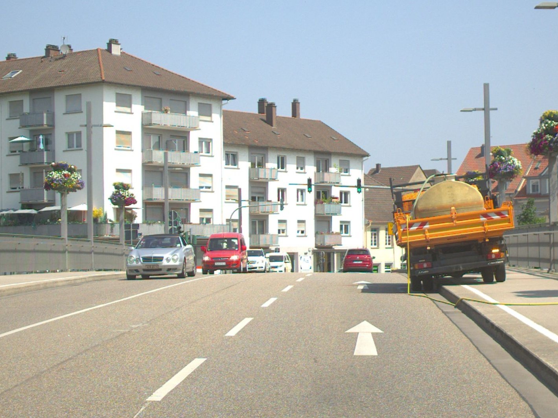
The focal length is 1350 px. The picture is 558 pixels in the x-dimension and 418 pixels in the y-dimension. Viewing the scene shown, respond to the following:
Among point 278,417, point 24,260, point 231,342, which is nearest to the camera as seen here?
point 278,417

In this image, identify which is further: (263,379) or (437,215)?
(437,215)

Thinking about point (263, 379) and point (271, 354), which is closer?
point (263, 379)

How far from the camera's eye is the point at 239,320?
20.1m

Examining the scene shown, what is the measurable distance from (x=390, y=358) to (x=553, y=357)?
79.4 inches

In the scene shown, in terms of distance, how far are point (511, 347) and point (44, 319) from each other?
26.9 ft

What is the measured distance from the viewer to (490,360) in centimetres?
1447

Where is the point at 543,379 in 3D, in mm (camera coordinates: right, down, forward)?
(2495, 1602, 12701)

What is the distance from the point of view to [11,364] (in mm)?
13994

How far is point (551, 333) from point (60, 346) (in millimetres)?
5779

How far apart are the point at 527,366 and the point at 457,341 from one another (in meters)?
2.81

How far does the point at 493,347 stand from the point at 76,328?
5.97 m

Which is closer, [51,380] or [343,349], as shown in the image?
[51,380]

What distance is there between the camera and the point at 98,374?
12.9 metres

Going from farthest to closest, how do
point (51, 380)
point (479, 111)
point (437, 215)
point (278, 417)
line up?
point (479, 111), point (437, 215), point (51, 380), point (278, 417)

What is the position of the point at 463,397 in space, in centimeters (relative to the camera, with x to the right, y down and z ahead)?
(156, 159, 1139)

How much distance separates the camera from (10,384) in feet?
40.2

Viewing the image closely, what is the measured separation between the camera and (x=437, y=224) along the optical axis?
90.7 feet

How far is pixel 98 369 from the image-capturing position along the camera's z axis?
13364mm

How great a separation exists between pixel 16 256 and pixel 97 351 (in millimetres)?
27687

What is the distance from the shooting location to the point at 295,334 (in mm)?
17581

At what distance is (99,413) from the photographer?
10.4 metres

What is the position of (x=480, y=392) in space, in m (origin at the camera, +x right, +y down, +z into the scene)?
(1.77, 1.60, 11.79)
